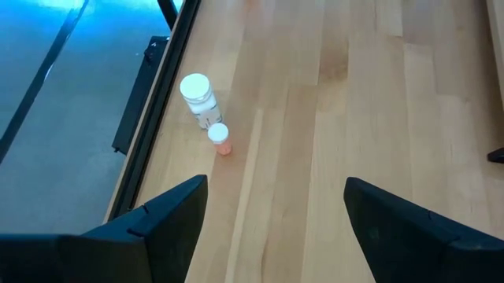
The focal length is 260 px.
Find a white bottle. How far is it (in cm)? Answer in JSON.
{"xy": [197, 91], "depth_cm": 32.8}
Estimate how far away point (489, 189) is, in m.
0.345
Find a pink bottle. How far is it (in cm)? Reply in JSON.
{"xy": [217, 130], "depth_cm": 32.9}
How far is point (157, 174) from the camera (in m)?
0.376
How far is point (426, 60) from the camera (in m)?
0.428
